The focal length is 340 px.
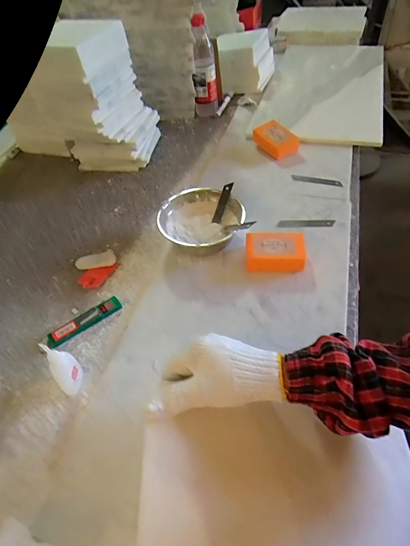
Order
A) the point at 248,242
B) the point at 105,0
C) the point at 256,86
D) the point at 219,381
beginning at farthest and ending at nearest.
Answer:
the point at 256,86
the point at 105,0
the point at 248,242
the point at 219,381

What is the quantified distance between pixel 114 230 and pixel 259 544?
0.54 meters

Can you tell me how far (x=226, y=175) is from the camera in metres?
0.72

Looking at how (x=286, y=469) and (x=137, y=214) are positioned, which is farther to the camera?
(x=137, y=214)

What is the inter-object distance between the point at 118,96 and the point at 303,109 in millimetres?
542

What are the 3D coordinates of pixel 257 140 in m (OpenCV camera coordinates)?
(0.124, -0.310, 0.794)

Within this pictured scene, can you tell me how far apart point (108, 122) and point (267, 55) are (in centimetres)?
71.0

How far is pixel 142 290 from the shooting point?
0.55 m

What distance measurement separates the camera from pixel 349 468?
0.35 meters

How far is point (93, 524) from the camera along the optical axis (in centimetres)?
35.0

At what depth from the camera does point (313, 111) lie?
968 mm

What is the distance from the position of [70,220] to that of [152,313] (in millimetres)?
325

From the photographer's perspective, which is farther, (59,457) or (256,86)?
(256,86)

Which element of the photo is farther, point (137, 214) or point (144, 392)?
point (137, 214)

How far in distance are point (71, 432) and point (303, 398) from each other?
290mm

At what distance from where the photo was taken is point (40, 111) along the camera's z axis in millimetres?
733

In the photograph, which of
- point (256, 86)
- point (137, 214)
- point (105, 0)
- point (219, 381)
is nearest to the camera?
point (219, 381)

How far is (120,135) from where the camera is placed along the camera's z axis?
0.75m

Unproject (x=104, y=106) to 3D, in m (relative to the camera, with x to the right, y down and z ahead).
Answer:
(-0.208, -0.345, 0.701)

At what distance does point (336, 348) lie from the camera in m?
0.31

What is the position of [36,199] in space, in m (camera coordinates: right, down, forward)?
(-0.383, -0.168, 0.771)

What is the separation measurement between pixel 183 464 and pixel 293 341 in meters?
0.23

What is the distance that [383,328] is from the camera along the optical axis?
4.644 ft
